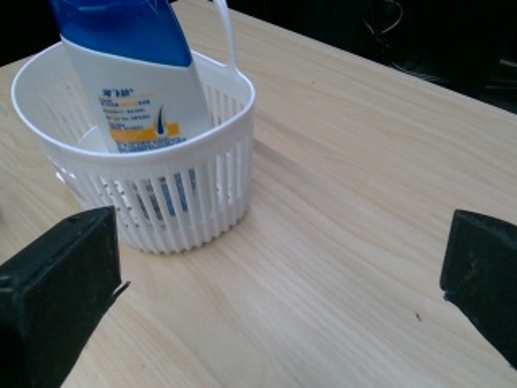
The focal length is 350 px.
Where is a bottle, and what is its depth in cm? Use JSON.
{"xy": [123, 37], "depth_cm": 15.1}
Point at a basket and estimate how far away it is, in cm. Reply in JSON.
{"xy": [175, 188], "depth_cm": 19.7}
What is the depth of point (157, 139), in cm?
18.7
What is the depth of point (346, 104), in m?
0.367
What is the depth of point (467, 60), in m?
1.296
